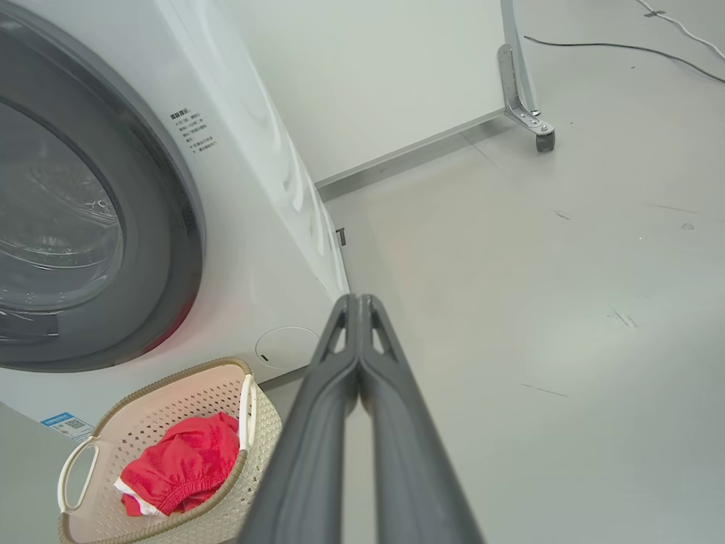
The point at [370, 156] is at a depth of 1075 mm.
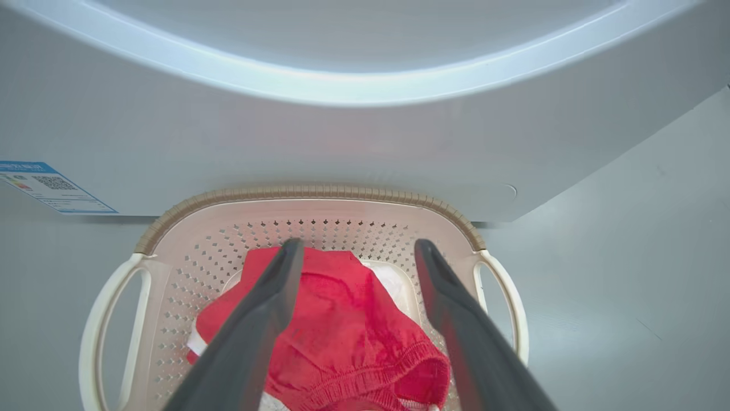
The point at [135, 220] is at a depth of 325 mm.
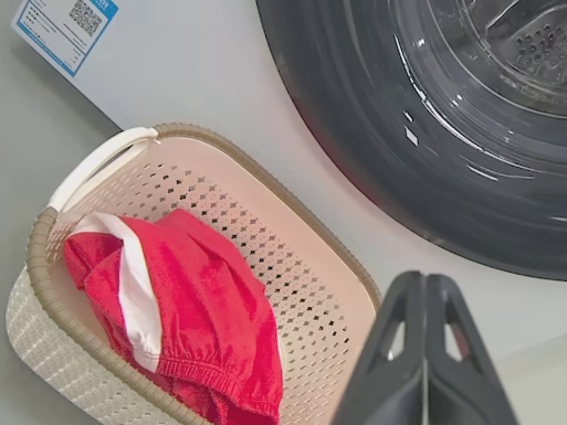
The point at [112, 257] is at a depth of 443 mm.
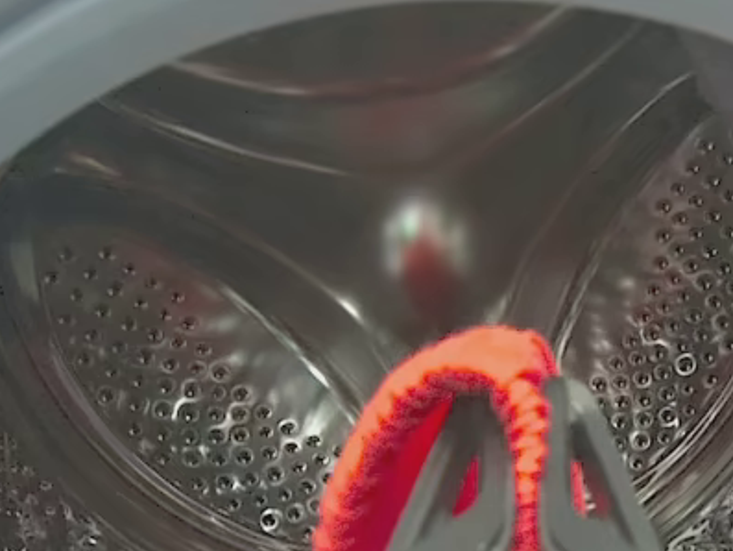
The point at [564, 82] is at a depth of 477 mm.
